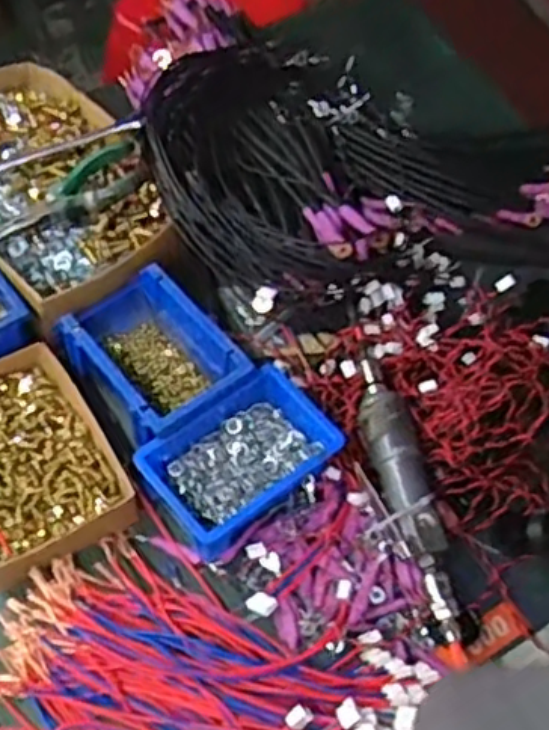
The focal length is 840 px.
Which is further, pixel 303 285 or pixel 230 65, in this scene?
pixel 230 65

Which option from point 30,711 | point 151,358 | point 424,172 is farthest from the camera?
point 424,172

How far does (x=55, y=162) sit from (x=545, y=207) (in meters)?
0.487

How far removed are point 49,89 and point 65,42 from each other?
1.460 meters

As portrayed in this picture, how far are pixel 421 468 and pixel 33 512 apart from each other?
1.022 ft

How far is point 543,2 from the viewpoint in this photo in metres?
1.547

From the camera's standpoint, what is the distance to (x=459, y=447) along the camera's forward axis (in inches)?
27.17

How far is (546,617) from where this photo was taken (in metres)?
0.673

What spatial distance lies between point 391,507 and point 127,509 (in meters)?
0.212

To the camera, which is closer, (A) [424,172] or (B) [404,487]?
(B) [404,487]

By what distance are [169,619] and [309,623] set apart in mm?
109

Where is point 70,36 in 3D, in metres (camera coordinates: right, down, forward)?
(-0.512, -0.811, 2.189)

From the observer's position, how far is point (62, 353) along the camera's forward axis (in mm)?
710

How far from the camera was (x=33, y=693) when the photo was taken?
58.6 centimetres

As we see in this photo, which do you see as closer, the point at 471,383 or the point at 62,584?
the point at 62,584

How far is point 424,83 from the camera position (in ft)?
3.375

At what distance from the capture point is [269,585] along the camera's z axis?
0.647 metres

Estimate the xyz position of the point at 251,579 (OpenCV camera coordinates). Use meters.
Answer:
(-0.019, 0.172, 0.661)

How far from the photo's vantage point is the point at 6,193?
2.677 feet

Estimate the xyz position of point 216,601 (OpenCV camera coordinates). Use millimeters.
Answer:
(-45, 183, 636)

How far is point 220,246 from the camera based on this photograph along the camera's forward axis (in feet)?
2.500

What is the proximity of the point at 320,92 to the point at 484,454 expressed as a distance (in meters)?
0.420

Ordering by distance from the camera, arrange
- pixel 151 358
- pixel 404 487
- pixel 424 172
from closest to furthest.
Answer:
pixel 404 487 < pixel 151 358 < pixel 424 172
